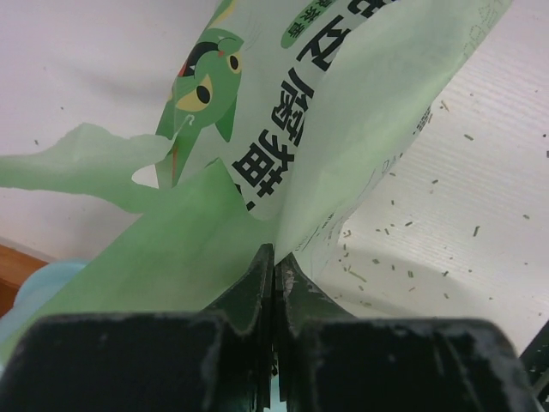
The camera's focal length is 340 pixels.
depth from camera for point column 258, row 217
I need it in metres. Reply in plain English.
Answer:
Relative to the camera, point column 258, row 217 sits at a depth of 0.163 metres.
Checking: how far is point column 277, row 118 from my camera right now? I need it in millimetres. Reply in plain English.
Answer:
In camera coordinates, point column 277, row 118 has a depth of 165 millimetres.
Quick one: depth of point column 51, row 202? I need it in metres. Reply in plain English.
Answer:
Point column 51, row 202 lies at roughly 0.375 metres from the camera.
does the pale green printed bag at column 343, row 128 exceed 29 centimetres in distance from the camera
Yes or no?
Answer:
no
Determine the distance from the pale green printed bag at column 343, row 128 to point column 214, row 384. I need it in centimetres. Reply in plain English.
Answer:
Taking depth into account, the pale green printed bag at column 343, row 128 and point column 214, row 384 are 10.3 centimetres apart.
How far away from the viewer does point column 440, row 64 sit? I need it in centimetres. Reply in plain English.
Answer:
The z-distance from the camera to point column 440, row 64 is 11.6 centimetres.
